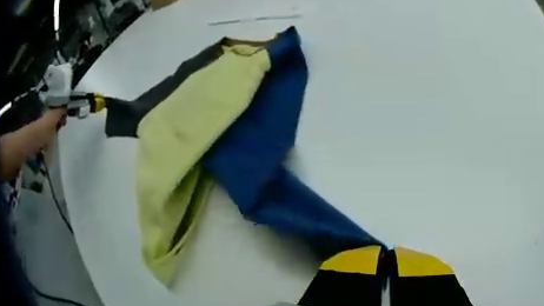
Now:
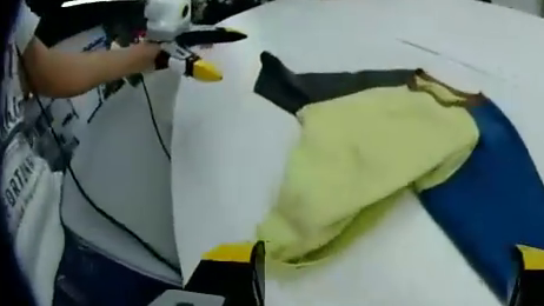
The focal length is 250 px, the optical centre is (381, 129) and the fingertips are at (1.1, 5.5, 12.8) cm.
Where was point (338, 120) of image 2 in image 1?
[163, 118]
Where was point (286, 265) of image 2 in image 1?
[164, 260]
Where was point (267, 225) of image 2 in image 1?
[144, 237]
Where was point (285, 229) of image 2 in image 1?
[152, 230]
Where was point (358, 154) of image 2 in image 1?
[179, 136]
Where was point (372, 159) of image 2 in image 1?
[189, 134]
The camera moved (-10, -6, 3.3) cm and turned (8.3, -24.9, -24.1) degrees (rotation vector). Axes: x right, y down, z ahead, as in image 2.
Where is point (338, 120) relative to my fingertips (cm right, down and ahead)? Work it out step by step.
Same point in image 1: (163, 118)
Lens distortion: too large to triangulate
Estimated depth ≈ 35.3 cm
Right of the camera = (x − centre x) × depth / focal length = (338 − 381) × 35.3 / 250 = -6.1 cm
Down from the camera = (y − centre y) × depth / focal length = (120 − 129) × 35.3 / 250 = -1.3 cm
From the fingertips = (right, down, depth) − fingertips = (-6.1, -1.3, 35.3) − (1.1, 5.5, 12.8) = (-7.2, -6.8, 22.5) cm
Between the fingers? no
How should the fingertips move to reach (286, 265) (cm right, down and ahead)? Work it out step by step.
Same point in image 1: (164, 260)
Lens distortion: too large to triangulate
Estimated depth ≈ 19.9 cm
Right of the camera ≈ -8.9 cm
Down from the camera ≈ 12.9 cm
From the fingertips = (right, down, depth) − fingertips = (-8.9, 12.9, 19.9) − (1.1, 5.5, 12.8) = (-10.0, 7.4, 7.1) cm
Between the fingers? no
